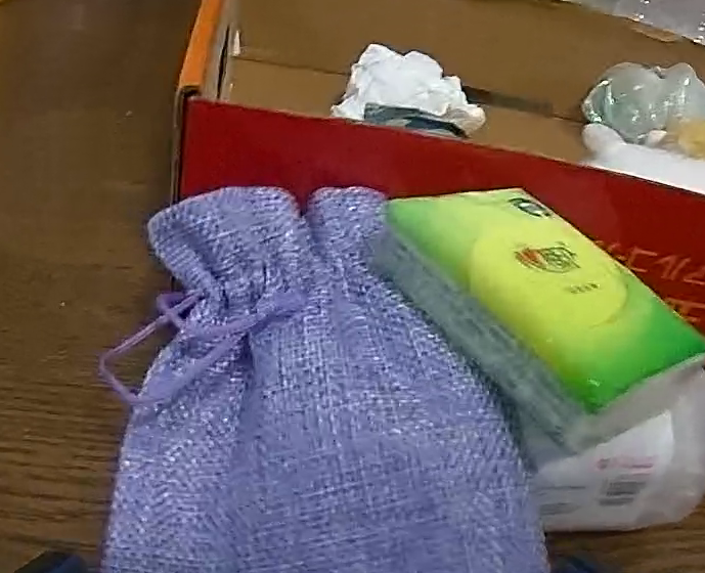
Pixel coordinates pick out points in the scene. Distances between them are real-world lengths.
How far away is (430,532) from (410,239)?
0.196 ft

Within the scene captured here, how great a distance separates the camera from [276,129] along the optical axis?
18.8 centimetres

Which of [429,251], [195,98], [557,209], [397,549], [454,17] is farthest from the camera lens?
[454,17]

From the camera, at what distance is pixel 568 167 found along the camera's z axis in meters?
0.199

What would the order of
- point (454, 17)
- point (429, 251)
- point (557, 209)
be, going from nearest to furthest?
point (429, 251), point (557, 209), point (454, 17)

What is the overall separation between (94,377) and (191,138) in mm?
70

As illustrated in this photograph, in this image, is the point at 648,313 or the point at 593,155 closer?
the point at 648,313

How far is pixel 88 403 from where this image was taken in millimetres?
192

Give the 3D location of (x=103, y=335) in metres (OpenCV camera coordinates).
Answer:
(-0.072, 0.013, 0.213)

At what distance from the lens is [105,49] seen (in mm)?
394

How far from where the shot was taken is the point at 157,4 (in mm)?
473

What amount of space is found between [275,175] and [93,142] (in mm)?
143

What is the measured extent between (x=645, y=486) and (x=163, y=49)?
345mm

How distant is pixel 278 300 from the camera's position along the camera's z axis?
0.163 meters

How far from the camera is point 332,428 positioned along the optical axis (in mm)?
148

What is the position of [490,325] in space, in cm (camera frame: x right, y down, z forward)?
(2.7, 0.7, 14.8)

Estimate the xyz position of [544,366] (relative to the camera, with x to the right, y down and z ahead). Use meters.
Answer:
(0.036, 0.015, 0.140)

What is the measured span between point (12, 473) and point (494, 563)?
115 mm

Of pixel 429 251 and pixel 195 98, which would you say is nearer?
pixel 429 251

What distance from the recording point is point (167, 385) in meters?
0.163

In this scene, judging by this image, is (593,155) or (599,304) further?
(593,155)

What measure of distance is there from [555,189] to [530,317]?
2.82 inches

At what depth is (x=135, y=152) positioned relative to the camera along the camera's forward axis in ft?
0.992
